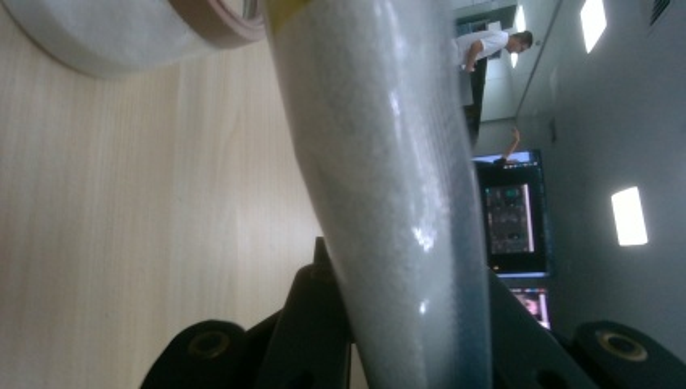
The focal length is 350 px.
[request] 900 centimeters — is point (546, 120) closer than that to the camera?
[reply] yes
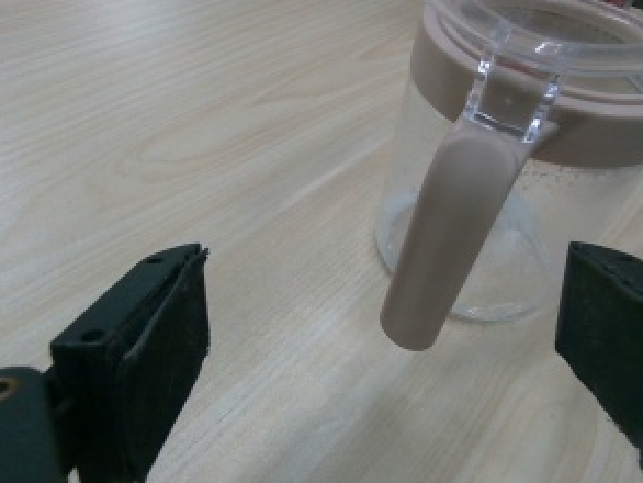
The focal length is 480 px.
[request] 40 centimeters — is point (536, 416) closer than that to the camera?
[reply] yes
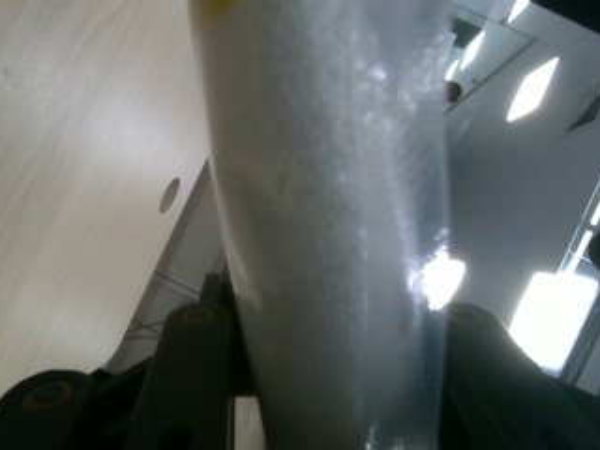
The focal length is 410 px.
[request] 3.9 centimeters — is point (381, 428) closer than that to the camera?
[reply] no
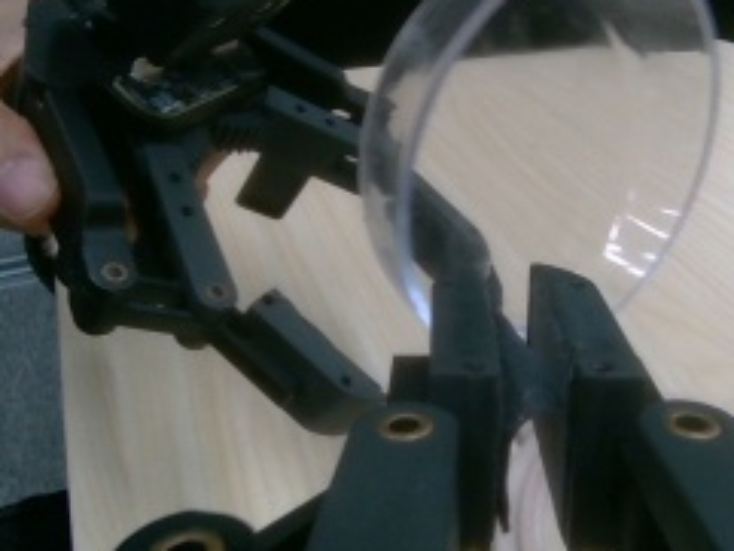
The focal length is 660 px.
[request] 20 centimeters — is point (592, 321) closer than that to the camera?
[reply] yes
